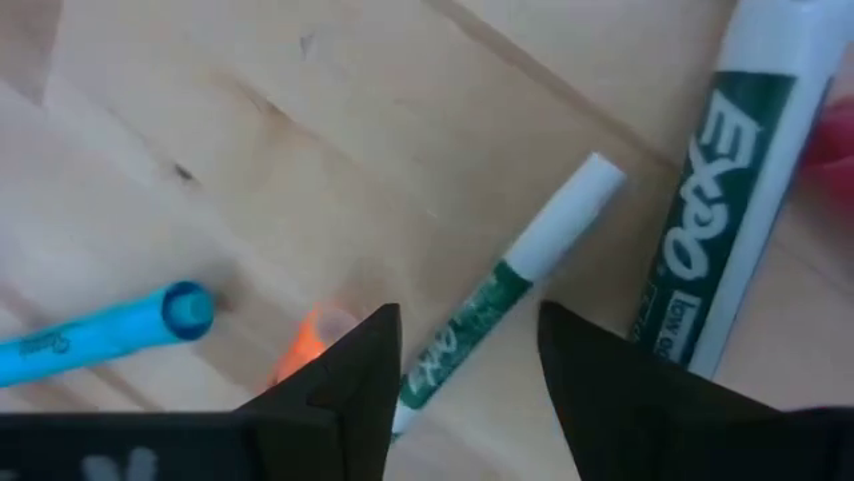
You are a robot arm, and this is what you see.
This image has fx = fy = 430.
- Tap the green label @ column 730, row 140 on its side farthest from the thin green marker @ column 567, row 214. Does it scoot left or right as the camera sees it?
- Left
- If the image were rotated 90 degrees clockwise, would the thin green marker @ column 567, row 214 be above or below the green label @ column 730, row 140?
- Above
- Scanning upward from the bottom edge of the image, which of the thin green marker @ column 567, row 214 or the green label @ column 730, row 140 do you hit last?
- The green label
